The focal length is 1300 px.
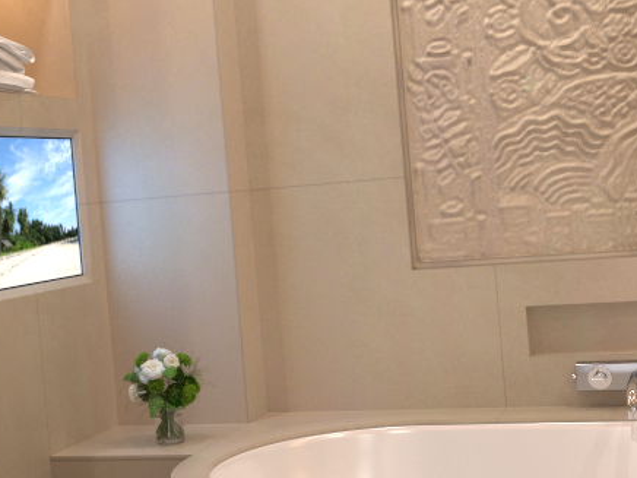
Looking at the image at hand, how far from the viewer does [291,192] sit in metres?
3.44

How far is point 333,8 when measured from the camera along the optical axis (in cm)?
337

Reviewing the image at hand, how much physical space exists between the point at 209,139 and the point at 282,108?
227 millimetres

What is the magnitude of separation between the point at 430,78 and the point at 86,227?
0.97 metres

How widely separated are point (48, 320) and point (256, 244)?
0.63 meters

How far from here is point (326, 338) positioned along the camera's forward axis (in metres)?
3.43

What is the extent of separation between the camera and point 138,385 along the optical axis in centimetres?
312

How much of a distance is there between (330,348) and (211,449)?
0.53 metres

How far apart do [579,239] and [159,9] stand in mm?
1218

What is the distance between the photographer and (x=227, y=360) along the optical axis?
11.0 feet

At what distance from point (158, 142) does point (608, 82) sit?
3.76 feet

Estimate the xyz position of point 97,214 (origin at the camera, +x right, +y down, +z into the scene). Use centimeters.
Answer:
(-59, -7, 342)

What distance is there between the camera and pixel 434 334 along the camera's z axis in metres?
3.35

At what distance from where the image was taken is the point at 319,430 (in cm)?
318

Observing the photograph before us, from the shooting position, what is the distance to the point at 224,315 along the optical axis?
11.0 ft

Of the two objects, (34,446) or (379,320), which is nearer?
(34,446)

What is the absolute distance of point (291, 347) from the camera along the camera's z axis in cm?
346

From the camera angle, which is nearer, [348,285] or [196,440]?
[196,440]

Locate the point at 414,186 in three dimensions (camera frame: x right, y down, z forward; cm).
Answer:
(25, -14, 337)

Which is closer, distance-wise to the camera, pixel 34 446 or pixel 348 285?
pixel 34 446

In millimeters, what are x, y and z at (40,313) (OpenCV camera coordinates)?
(-671, 180, 3089)
